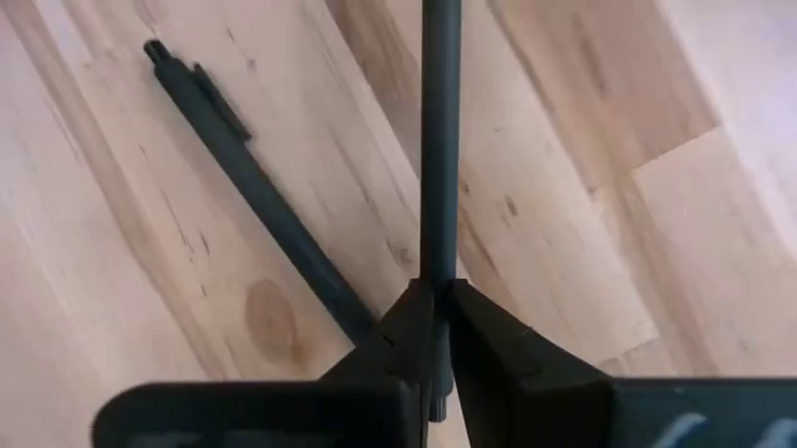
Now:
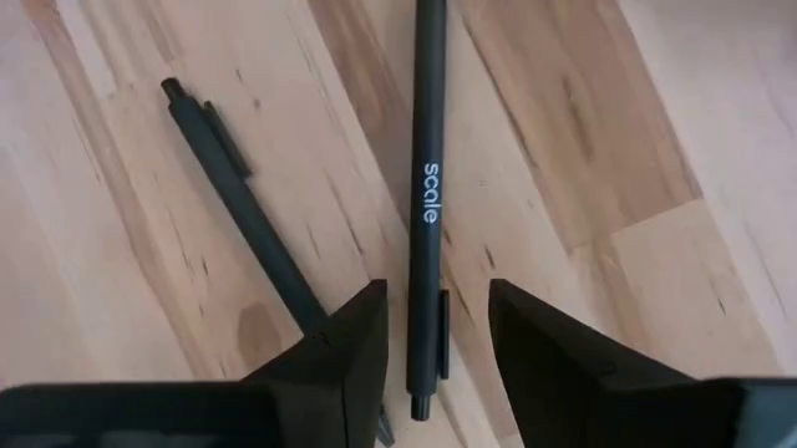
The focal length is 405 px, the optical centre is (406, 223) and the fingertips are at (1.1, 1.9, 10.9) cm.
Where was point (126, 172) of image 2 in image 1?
[108, 146]
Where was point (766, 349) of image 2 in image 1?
[796, 276]
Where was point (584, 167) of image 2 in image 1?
[600, 106]
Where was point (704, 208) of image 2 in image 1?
[723, 136]
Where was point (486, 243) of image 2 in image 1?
[506, 192]
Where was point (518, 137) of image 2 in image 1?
[533, 81]
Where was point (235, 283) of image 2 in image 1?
[240, 256]
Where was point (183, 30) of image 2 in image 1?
out of view
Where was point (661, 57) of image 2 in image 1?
out of view
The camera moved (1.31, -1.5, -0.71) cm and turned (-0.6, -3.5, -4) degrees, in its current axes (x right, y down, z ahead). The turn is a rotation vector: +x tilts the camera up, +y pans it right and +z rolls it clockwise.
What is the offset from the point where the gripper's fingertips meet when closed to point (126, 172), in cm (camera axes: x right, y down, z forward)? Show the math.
In image 1: (108, 146)
Lens distortion: small
Without the rotation = (108, 146) rotated by (0.6, 3.5, 4) degrees = (150, 126)
Disparity in y = 126 - 172 = -46 px
Pixels from centre = 126 - 223 = -97 px
Depth = (focal length * move down - pixels from centre * move ahead) / disparity = (405 * (-1.5) - (-97) * (-0.71)) / (-46) = (-607.5 - 68.87) / (-46) = -676.37 / (-46) = 14.7 cm
Right of the camera = (x - centre x) * depth / focal length = (126 - 406) * 14.7 / 405 = -10.2 cm
Down from the camera = (y - centre y) * depth / focal length = (172 - 223) * 14.7 / 405 = -1.9 cm
Offset = (right, down, depth) - fingertips = (-10.2, -1.9, 14.7) - (1.1, 1.9, 10.9) = (-11.3, -3.8, 3.8) cm
Between the fingers? no
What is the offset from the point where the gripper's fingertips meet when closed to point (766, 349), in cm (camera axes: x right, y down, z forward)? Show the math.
In image 1: (796, 276)
Lens distortion: small
Without the rotation = (796, 276) rotated by (0.6, 3.5, 4) degrees = (841, 305)
Disparity in x = 841 - 766 = 75 px
Pixels from centre = 841 - 406 = 435 px
Depth = (focal length * move right - pixels from centre * move ahead) / disparity = (405 * 1.31 - 435 * (-0.71)) / 75 = (530.55 - (-308.85)) / 75 = 839.4 / 75 = 11.2 cm
Right of the camera = (x - centre x) * depth / focal length = (766 - 406) * 11.2 / 405 = 10.0 cm
Down from the camera = (y - centre y) * depth / focal length = (349 - 223) * 11.2 / 405 = 3.5 cm
Offset = (right, down, depth) - fingertips = (10.0, 3.5, 11.2) - (1.1, 1.9, 10.9) = (8.9, 1.6, 0.3) cm
Between the fingers? no
